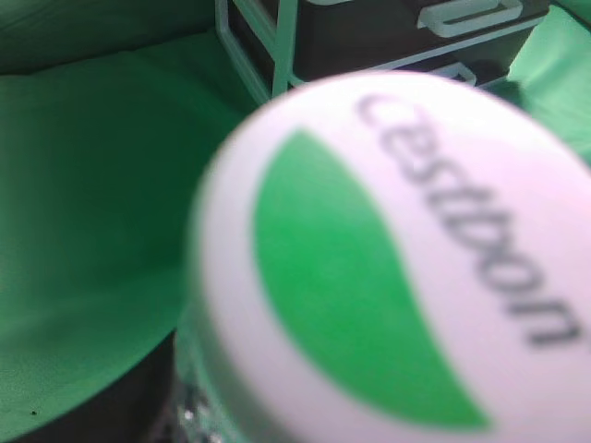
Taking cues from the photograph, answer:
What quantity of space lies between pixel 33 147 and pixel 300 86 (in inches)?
11.45

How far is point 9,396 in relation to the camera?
35.7 centimetres

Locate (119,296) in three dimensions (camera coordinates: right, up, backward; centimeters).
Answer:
(-15.7, -8.1, -40.8)

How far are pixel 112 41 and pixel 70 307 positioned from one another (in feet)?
1.116

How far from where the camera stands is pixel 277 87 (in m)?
0.469

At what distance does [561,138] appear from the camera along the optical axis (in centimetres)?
55.4

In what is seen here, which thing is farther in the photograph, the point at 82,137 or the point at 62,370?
the point at 82,137

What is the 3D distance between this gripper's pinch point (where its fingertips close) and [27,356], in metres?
0.349

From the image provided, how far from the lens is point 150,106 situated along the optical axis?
533 millimetres

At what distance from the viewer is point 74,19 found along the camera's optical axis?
1.732 ft

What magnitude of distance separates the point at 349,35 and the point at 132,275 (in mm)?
294

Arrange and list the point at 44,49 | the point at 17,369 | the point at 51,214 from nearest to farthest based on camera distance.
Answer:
the point at 17,369, the point at 51,214, the point at 44,49

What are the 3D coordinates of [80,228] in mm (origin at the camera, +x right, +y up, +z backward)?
(-207, -22, -441)

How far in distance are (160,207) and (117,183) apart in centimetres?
5.4

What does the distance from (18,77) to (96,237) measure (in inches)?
9.70

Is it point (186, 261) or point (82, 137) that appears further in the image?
point (82, 137)

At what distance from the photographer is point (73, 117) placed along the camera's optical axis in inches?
20.17

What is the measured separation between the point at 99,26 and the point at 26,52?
3.41 inches

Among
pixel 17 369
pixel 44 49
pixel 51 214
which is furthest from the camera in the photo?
pixel 44 49

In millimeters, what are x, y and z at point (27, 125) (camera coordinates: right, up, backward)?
(-292, 87, -499)

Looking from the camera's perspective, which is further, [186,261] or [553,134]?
[553,134]

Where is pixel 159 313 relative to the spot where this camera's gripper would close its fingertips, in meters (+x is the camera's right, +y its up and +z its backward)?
(-0.123, -0.063, -0.283)

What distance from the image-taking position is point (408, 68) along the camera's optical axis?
483 mm

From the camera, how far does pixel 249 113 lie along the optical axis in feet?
1.777

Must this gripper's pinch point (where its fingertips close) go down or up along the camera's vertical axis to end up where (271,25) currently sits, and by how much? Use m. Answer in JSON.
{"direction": "up", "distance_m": 0.204}

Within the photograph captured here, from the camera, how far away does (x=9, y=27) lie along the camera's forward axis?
0.498 meters

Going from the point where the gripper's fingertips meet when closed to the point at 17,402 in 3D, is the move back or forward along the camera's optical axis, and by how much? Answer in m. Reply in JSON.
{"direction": "forward", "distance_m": 0.235}
